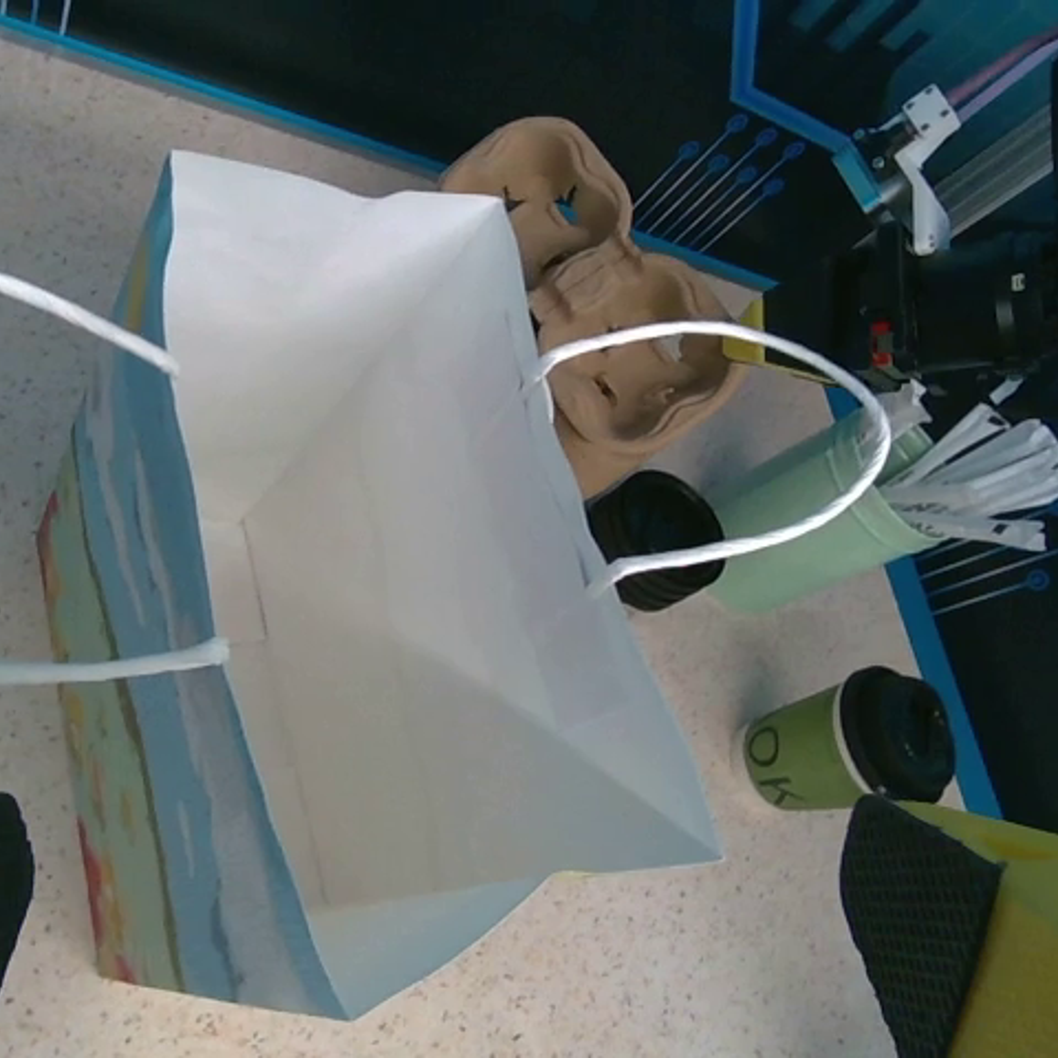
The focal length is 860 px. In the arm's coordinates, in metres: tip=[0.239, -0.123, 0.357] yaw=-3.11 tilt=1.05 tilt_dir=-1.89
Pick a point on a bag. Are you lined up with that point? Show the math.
Bag: pixel (435, 728)
Going straight down, the gripper lands at: (19, 937)
Gap right in the picture ~ 0.116 m
Gap up in the picture ~ 0.073 m
Picture right, in the arm's axes = (cos(yaw), sin(yaw)) = (cos(-3.11), sin(-3.11)) = (-1.000, -0.032)
Picture up, in the arm's axes = (-sin(yaw), cos(yaw)) = (0.032, -1.000)
Move = gap right * picture right + gap up * picture up = 0.116 * (-1.000, -0.032) + 0.073 * (0.032, -1.000) = (-0.114, -0.077) m
New position = tip + move = (0.239, -0.123) + (-0.114, -0.077) = (0.125, -0.200) m
Distance to move = sqrt((-0.114)**2 + (-0.077)**2) = 0.138 m
Lined up (within 0.02 m)? 0.138 >= 0.02, so no
